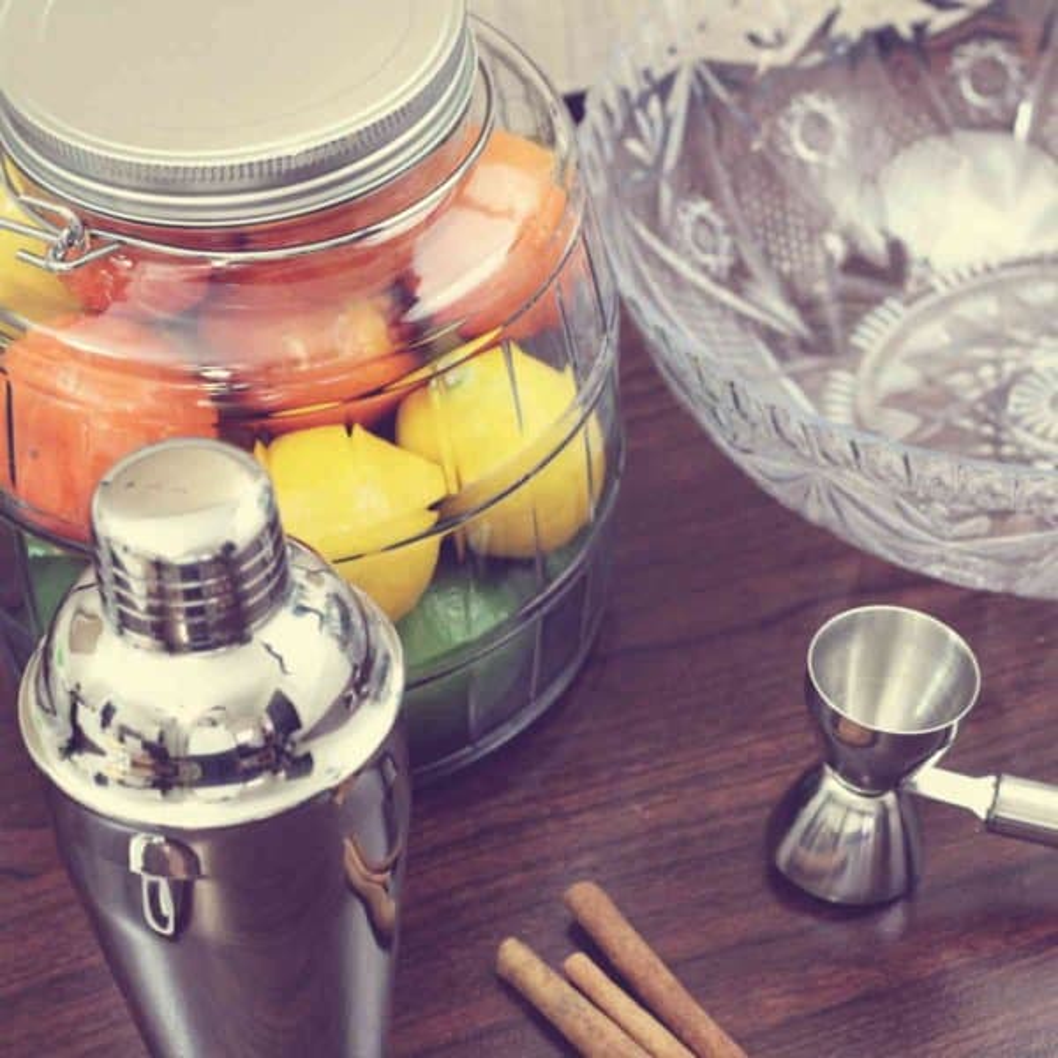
how wide would u say the cocktail shaker at (226, 764) is
Use cm. Return JSON.
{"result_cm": 8.7}
Teleop here, how wide is the metal ridged cap at (187, 545) so I can set the jaws (cm)? Return JSON.
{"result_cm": 4.4}
Planning a pinch grasp on the lemon at (508, 450): how wide is it (cm)? Return JSON.
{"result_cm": 6.1}
How far back from the lens is the metal ridged cap at (187, 545) (cm)? Return JSON.
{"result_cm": 70.0}
how far away is the lemon at (508, 450) from the orange fruit at (496, 244)
Use cm. Return JSON.
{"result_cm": 6.2}
Q: distance between the metal ridged cap at (187, 545) and the cocktail shaker at (226, 764) (cm)? Return JSON.
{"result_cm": 6.1}
